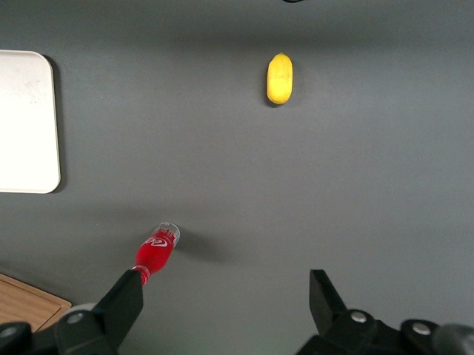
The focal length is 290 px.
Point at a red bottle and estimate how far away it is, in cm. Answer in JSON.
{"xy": [155, 248], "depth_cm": 48.0}
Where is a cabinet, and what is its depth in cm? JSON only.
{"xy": [29, 300], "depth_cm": 57.9}
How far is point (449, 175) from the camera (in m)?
0.593
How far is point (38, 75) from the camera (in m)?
0.537
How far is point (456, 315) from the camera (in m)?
0.650
